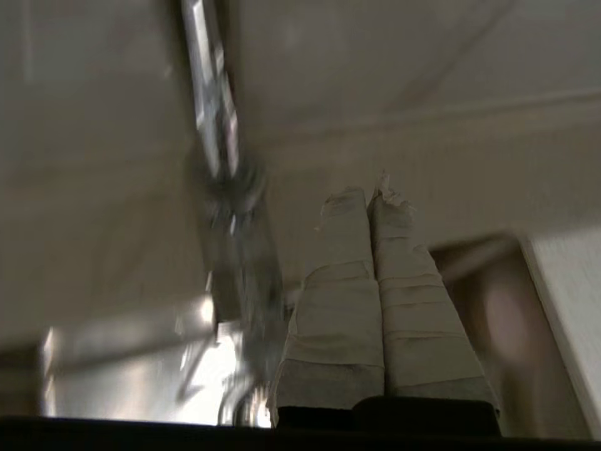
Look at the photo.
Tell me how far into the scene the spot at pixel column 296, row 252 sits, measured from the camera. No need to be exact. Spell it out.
Thirty-four centimetres
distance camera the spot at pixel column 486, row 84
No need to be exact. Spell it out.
Thirty-two centimetres
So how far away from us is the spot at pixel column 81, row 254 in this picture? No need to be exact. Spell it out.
Thirty-two centimetres
